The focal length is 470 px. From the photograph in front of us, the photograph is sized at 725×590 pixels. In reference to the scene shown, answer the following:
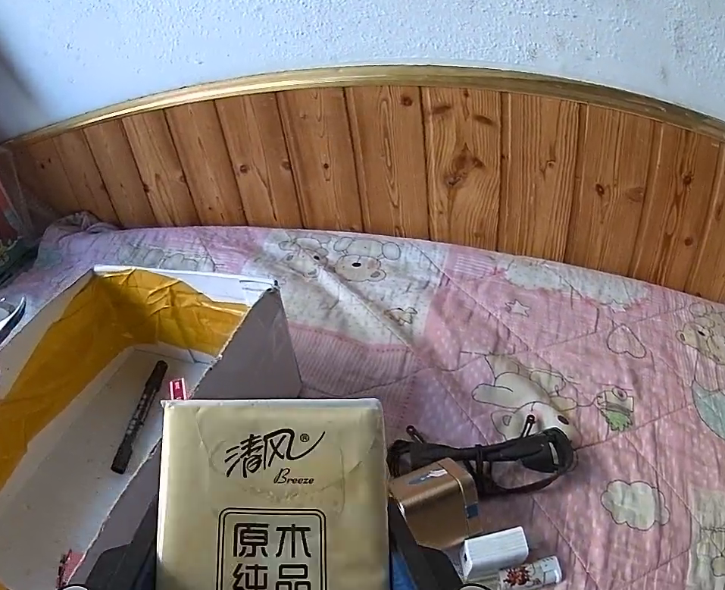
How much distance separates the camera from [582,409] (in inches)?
12.17

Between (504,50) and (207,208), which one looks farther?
(207,208)

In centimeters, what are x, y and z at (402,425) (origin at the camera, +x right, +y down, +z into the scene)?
(3.0, 9.2, 32.5)

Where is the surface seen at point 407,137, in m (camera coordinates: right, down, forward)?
(0.044, -0.142, 0.407)

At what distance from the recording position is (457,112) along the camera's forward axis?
1.235 ft

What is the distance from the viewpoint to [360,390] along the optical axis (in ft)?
1.153

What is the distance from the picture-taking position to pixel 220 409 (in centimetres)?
9.4

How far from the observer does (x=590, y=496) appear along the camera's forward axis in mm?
258

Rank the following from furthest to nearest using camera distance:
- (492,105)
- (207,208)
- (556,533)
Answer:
1. (207,208)
2. (492,105)
3. (556,533)

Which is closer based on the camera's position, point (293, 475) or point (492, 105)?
point (293, 475)

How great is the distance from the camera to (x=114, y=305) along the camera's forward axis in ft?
1.238

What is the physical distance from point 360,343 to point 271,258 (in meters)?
0.148

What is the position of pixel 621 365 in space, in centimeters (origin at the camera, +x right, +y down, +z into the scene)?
(21.1, 4.5, 33.4)

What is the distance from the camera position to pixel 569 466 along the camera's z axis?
271 mm

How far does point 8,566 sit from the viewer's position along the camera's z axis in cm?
25.3

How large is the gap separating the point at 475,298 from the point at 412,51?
0.219m

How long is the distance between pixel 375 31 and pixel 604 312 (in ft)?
1.003

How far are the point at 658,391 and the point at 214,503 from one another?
1.138 ft

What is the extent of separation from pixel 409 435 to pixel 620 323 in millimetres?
219

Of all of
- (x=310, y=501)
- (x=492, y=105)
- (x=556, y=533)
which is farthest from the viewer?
(x=492, y=105)

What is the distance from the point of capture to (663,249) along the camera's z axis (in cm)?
38.1

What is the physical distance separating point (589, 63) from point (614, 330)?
0.724 ft

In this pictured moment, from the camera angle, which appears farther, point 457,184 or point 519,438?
point 457,184
